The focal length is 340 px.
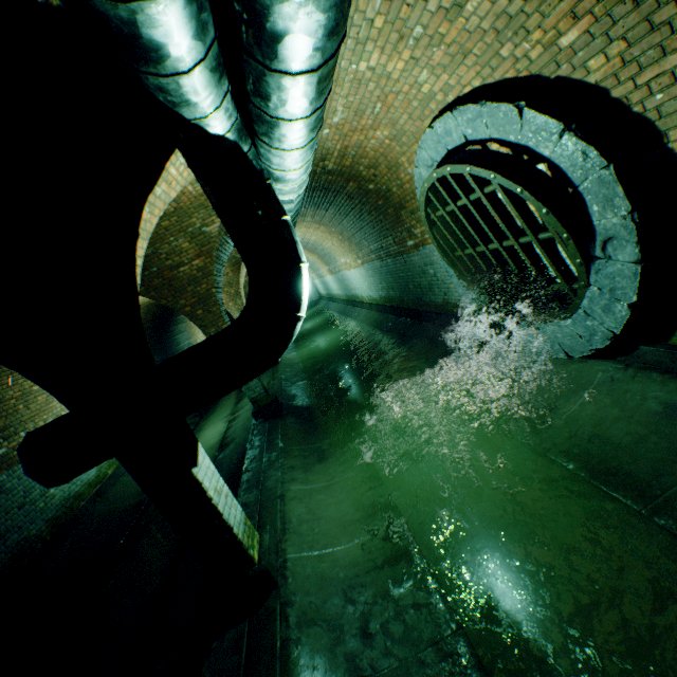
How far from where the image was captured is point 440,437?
495 centimetres

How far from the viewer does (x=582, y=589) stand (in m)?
2.50

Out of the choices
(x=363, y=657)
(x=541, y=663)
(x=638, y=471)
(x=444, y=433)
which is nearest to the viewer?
(x=541, y=663)

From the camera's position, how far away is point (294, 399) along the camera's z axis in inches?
344

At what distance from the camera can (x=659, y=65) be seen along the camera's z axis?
91.2 inches

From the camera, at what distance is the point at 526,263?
436 centimetres

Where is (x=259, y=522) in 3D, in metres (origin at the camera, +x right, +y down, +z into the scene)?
(-1.01, 2.36, 4.35)

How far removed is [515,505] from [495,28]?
430 cm

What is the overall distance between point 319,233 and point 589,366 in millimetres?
10941

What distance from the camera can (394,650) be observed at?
2574 mm

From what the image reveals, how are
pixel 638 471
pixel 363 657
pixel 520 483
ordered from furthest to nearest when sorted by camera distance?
pixel 520 483
pixel 638 471
pixel 363 657

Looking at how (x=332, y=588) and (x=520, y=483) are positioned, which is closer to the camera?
(x=332, y=588)

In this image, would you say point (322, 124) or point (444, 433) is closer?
point (322, 124)

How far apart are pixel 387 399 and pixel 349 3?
6.12 m

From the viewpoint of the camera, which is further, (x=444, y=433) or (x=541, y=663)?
(x=444, y=433)

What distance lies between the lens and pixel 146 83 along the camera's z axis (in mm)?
1957

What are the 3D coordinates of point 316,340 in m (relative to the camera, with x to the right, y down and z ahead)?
(-1.06, 0.08, 16.58)

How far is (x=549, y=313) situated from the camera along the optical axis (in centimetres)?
452

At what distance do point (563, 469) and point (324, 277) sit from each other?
20.7 meters

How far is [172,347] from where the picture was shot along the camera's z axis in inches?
708

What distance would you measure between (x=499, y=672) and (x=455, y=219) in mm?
4664

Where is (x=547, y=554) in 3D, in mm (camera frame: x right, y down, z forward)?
(1747, 1809, 2830)

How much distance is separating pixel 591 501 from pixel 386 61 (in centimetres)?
472
